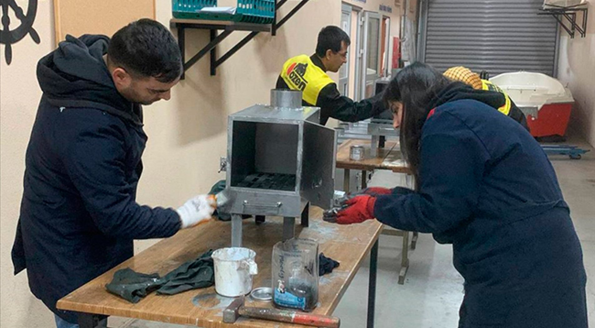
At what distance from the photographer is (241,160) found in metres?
1.78

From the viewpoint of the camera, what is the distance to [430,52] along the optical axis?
11.2 meters

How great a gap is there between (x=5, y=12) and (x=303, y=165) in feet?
3.33

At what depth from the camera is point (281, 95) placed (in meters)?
1.84

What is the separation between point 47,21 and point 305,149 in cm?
102

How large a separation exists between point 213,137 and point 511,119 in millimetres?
2031

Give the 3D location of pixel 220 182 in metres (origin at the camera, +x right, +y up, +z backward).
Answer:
(-0.26, -0.06, -2.06)

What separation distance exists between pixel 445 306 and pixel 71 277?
217 cm

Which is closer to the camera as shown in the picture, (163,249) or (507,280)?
(507,280)

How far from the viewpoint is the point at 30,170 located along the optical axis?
4.99 ft

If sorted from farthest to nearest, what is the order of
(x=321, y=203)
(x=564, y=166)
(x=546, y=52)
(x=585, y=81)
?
(x=546, y=52) → (x=585, y=81) → (x=564, y=166) → (x=321, y=203)

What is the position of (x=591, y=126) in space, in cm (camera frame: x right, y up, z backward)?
(381, 48, -782)

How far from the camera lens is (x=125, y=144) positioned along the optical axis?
1492 millimetres

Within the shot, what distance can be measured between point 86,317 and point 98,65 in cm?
61

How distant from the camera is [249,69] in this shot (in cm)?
371

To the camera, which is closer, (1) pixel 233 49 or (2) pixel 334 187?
(2) pixel 334 187

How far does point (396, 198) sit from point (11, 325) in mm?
1404

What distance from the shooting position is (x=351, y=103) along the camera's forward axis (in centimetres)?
332

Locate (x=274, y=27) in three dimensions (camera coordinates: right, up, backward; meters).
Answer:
(-0.15, 0.90, -3.98)

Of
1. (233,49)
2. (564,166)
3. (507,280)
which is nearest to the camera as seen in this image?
(507,280)

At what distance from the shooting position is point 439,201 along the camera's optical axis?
1.40m

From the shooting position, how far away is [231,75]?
3.44 metres

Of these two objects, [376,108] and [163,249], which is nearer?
[163,249]
